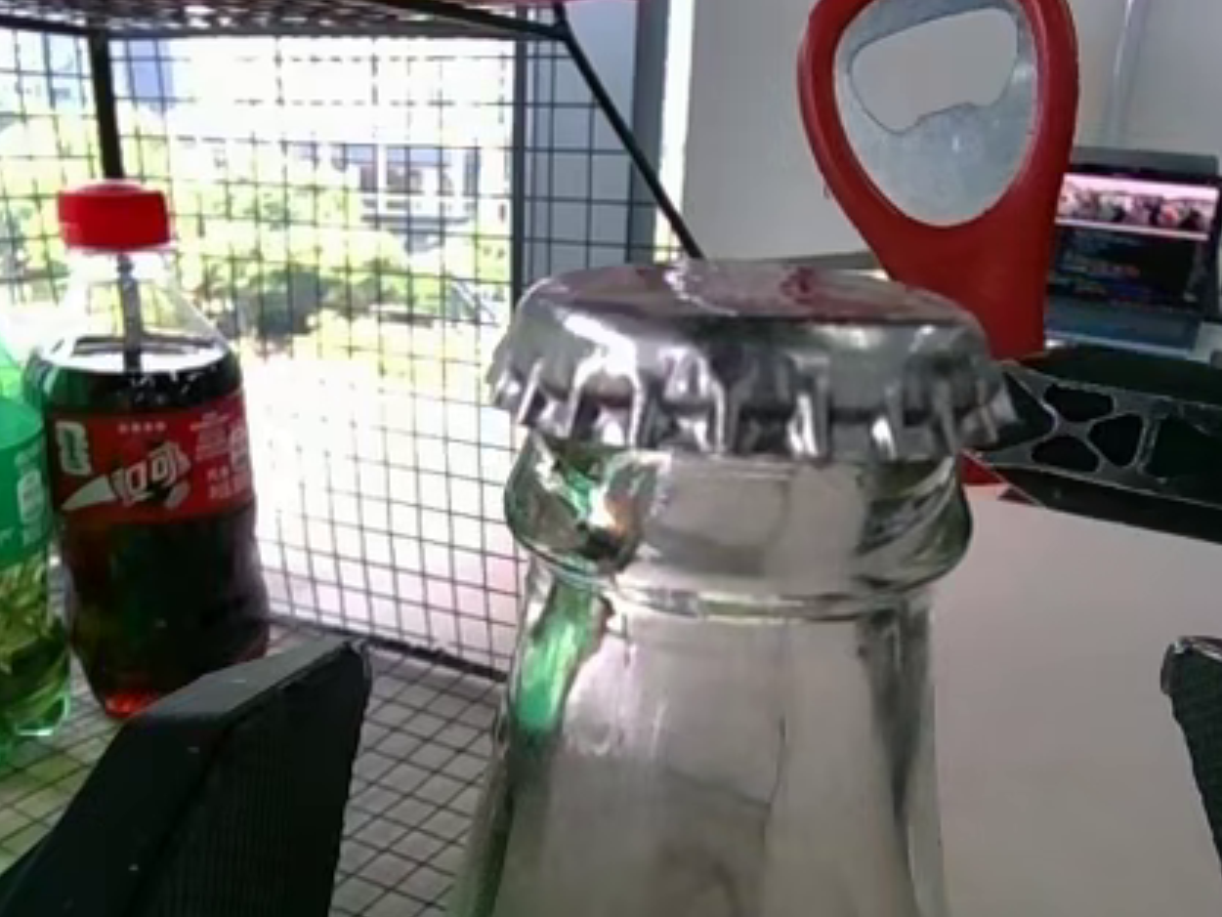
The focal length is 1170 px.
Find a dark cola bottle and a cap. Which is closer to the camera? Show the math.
Dark cola bottle: pixel (136, 382), depth ~ 31.5 cm
Cap: pixel (801, 396), depth ~ 7.4 cm
Depths: 7.4 < 31.5
Closer: cap
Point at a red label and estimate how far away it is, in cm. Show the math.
Position in the image: (162, 464)
Edge pixels: (50, 472), (248, 453)
Span in pixels = sqrt((248 - 50)**2 + (472 - 453)**2) = 199 px
Physical span ~ 5.3 cm
Distance = focal length * physical span / span in pixels = 1170 * 5.3 / 199 = 31.2 cm
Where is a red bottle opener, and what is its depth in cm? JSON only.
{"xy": [939, 229], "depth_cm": 16.3}
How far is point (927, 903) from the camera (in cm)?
8.9
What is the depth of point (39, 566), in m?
0.313
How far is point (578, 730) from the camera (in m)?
0.085
